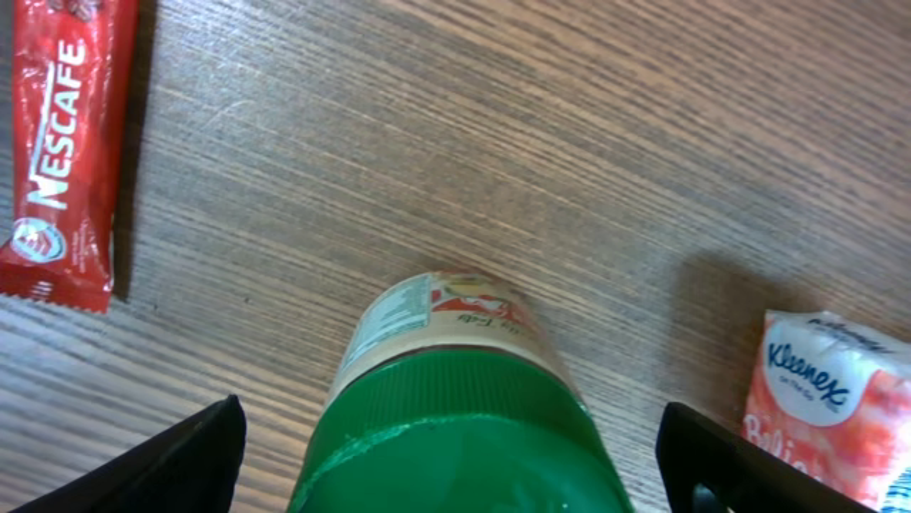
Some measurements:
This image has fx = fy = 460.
**The packet at pixel <74, 34>: nearer than 80 mm to the end effector's fingertips? (yes/no)**
no

**How far is it from the fingertips to the green-lidded round container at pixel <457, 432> (mm)?**
Close to 23 mm.

